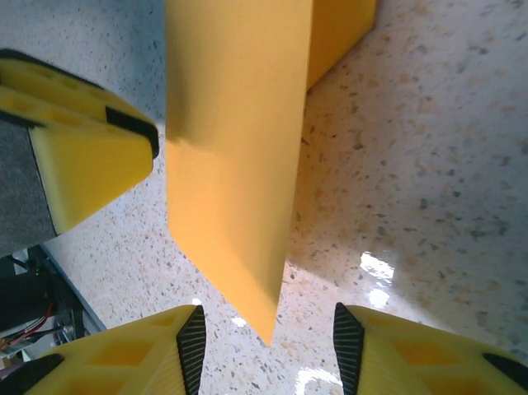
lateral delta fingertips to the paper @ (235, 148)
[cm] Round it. Left 1 cm.
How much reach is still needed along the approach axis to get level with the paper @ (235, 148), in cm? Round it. Around 4 cm.
